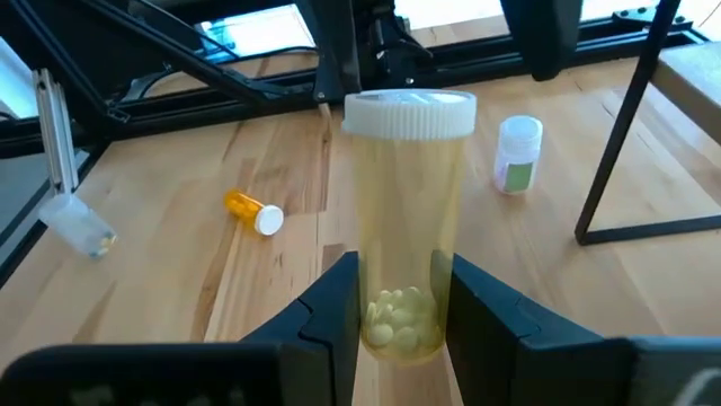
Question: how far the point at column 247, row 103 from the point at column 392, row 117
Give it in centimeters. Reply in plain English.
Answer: Best guess: 43.1cm.

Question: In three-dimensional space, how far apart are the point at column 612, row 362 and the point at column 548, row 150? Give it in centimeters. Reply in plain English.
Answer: That's roughly 34.5cm.

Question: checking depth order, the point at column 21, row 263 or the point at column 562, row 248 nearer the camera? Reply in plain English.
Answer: The point at column 562, row 248 is nearer.

